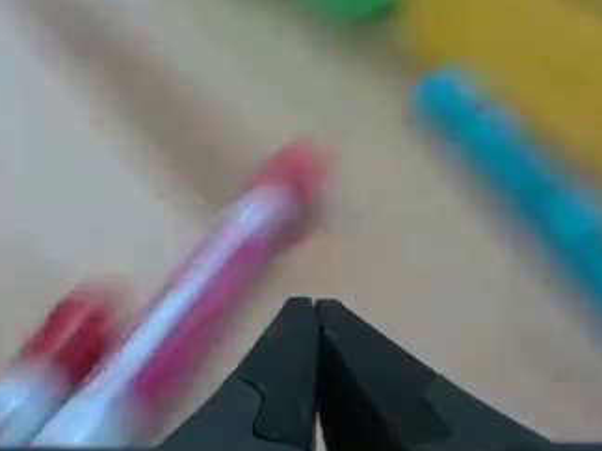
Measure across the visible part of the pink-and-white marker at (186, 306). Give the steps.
Actual span ≈ 1.9 cm
Endpoints: (166, 289), (218, 333)
Span in the image = sqrt((218 - 166)^2 + (333 - 289)^2) = 68 px
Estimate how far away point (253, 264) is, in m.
0.178
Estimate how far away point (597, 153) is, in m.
0.209
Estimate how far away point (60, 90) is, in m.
0.241
